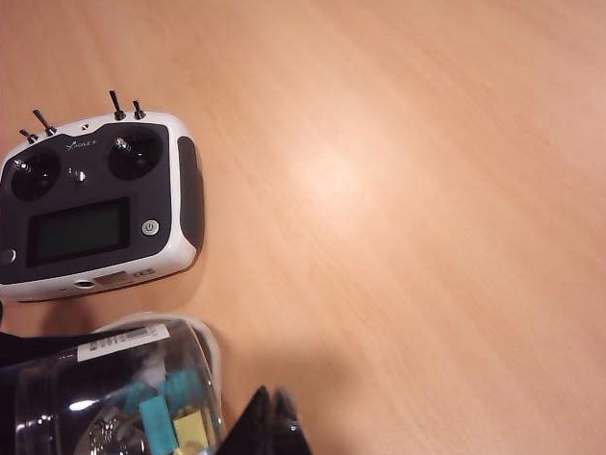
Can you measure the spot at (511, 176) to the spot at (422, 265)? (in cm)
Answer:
Around 10.7 cm
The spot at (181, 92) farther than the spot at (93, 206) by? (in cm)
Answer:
Around 12.4 cm
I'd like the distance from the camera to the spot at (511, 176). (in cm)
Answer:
Around 35.3 cm
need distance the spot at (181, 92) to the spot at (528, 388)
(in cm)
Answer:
Around 41.7 cm
